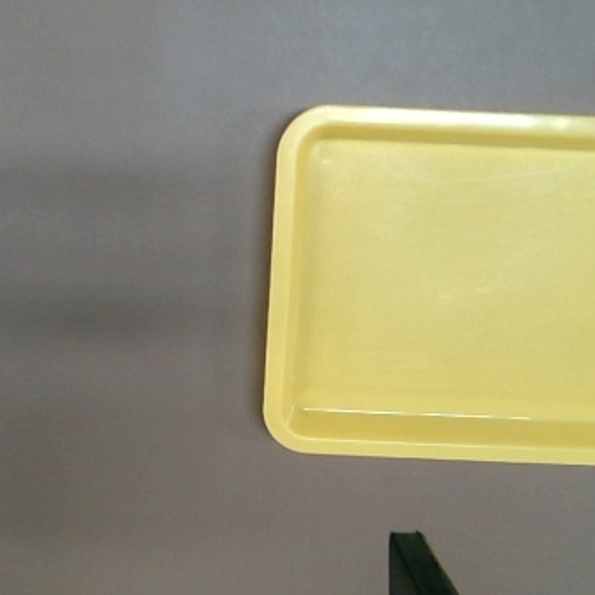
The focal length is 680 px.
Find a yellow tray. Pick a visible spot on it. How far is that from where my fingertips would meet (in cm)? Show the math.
Where the fingertips would meet: at (189, 546), depth ≈ 16.4 cm
Yellow tray: at (499, 286), depth ≈ 52.5 cm
Forward = object depth - fingertip depth = 52.5 - 16.4 = 36.1 cm
Right of the fingertips ≈ 21.5 cm
Down from the fingertips ≈ -6.9 cm
Total distance = √(forward² + right² + down²) = √(36.1² + 21.5² + (-6.9)²) = 42.6 cm
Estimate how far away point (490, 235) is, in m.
0.515
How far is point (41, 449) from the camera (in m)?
0.571
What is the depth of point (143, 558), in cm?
59.8
